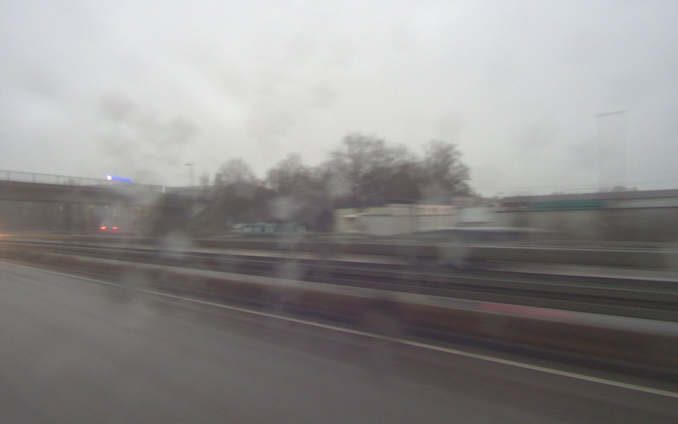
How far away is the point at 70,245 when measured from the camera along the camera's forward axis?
17390 millimetres

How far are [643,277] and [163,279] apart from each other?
1005cm

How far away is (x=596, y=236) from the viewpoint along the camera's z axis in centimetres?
521

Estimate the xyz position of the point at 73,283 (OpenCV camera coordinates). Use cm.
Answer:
(-731, 191, 1085)

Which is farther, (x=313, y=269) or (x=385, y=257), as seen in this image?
(x=313, y=269)

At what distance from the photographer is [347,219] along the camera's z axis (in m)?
44.4

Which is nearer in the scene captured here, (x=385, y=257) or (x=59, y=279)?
(x=385, y=257)

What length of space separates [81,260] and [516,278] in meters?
17.8

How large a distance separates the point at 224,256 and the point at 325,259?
297 cm

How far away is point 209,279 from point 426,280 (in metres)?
6.71

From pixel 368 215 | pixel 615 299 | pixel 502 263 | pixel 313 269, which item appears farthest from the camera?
pixel 368 215

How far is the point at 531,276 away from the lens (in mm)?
5778

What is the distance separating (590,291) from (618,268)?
42 cm

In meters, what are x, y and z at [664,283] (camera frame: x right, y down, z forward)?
(3.86, 0.83, 5.14)

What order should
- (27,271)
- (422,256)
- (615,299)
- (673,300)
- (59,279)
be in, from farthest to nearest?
(27,271) > (59,279) > (422,256) > (615,299) > (673,300)

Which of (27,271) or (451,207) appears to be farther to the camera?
(451,207)

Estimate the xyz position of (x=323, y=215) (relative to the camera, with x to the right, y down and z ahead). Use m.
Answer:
(-1.79, 0.38, 47.12)

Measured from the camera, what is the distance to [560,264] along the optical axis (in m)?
5.48

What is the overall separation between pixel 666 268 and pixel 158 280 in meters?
10.3

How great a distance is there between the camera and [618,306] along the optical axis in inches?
188

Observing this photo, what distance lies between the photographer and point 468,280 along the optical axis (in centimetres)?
594

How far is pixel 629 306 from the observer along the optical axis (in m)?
4.74

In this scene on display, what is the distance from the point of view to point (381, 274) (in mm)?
6737
